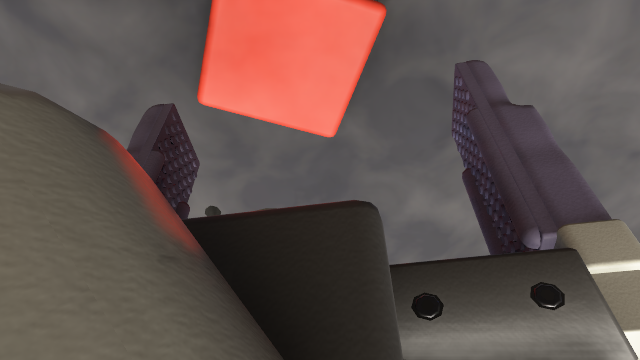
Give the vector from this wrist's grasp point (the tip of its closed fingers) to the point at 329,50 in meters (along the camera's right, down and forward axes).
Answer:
(0.005, -0.034, 0.033)

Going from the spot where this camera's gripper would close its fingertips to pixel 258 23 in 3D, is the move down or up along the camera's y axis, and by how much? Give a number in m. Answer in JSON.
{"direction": "up", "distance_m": 0.042}

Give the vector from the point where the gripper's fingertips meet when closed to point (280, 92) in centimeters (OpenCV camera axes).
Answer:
(-1.7, -1.8, 4.6)

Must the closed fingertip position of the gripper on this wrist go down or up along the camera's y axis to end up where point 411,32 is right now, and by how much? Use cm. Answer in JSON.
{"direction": "up", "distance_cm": 4.2}

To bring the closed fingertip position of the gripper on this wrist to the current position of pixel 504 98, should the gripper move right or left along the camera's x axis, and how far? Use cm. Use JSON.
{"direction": "right", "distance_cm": 5.3}

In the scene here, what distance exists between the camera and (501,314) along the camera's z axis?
0.213 feet

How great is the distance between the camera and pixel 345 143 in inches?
9.16

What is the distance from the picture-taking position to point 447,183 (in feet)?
0.826

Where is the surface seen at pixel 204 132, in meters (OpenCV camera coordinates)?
(-0.060, -0.025, 0.228)

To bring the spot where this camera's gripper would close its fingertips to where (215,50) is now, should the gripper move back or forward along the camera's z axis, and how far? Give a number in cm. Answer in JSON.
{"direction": "forward", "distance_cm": 3.3}

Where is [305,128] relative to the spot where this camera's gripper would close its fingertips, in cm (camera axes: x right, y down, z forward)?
(-0.6, -0.3, 6.0)

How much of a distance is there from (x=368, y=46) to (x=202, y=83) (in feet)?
0.251

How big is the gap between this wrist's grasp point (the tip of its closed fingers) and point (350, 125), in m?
0.071

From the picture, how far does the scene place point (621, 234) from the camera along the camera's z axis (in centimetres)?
8.2

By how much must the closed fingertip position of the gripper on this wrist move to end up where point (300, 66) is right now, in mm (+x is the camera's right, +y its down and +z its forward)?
(-7, -28, 38)

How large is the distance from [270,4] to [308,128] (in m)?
0.062

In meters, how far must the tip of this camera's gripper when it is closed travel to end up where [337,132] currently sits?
0.072

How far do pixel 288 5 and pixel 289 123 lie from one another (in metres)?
0.057

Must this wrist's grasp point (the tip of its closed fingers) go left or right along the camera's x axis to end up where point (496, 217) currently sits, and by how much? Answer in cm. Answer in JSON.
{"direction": "right", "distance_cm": 4.8}

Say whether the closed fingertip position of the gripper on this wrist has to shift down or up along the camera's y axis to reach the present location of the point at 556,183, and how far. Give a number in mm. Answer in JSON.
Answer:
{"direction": "down", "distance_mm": 23}
